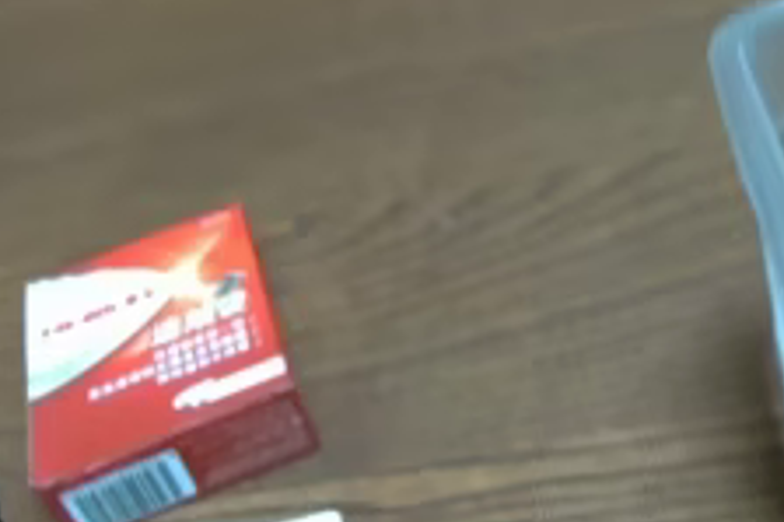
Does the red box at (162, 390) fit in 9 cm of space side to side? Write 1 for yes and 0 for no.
1

